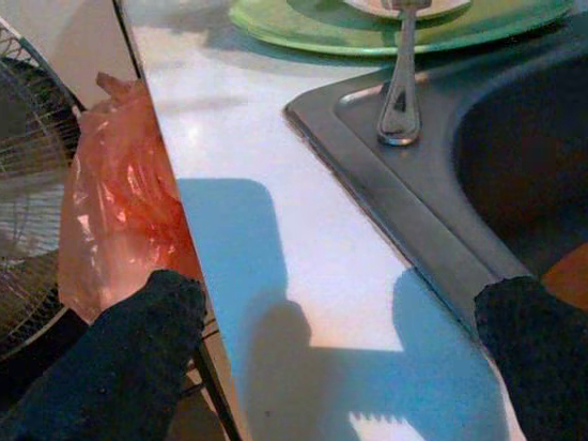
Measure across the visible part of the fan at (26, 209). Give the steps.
Real span ~ 36.4 cm
Endpoints: (26, 42), (26, 345)
Span in the image = 345 - 42 = 303 px
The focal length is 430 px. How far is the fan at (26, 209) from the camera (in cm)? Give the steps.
Depth = focal length * real span / span in the image = 430 * 36.4 / 303 = 51.7 cm
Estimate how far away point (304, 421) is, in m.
0.119
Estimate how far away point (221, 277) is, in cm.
16.2
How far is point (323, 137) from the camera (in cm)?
20.9
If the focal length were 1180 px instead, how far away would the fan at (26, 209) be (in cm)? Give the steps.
Depth = focal length * real span / span in the image = 1180 * 36.4 / 303 = 141.8 cm
